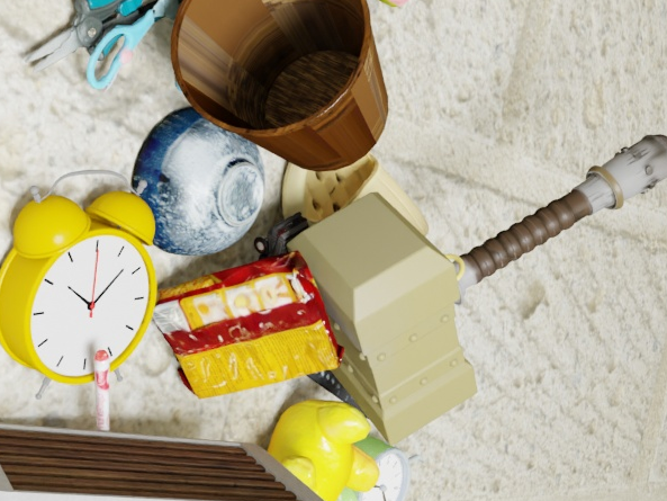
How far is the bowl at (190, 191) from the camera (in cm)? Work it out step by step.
Opposite edges: (190, 107), (190, 256)
Physical span ~ 11.0 cm
Span in pixels = 256 - 107 = 149 px
Focal length ~ 1030 px
Depth = focal length * physical span / span in pixels = 1030 * 11.0 / 149 = 76.0 cm
